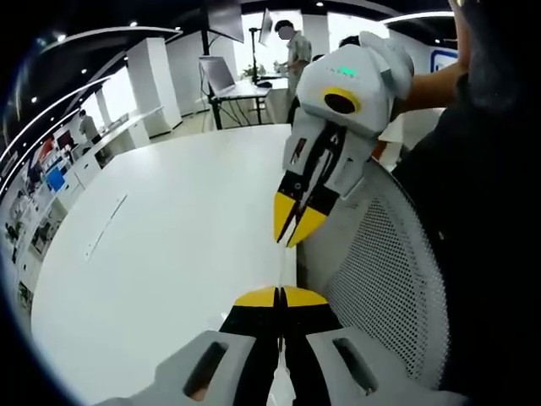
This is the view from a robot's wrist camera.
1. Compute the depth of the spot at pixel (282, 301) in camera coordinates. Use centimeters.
Roughly 9.2 cm from the viewpoint.
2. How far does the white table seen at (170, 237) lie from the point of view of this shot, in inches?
It's 13.4 in away.
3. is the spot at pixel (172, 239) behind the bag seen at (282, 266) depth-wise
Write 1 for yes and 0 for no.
1
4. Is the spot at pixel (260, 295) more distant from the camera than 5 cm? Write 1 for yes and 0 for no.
1
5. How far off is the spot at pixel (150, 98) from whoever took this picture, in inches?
It's about 111.9 in away.
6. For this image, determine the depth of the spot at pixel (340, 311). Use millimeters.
That's 218 mm.
